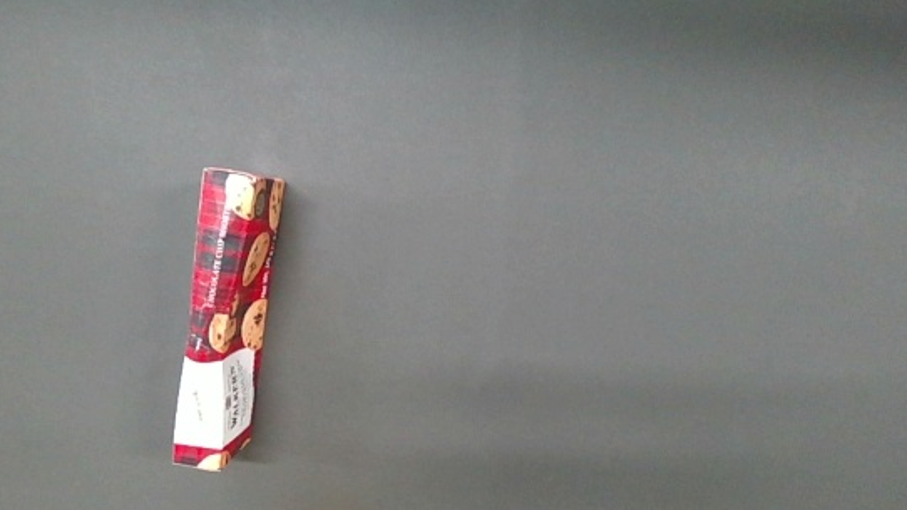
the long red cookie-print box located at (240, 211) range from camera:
476 millimeters
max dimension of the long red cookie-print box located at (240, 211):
231 millimeters
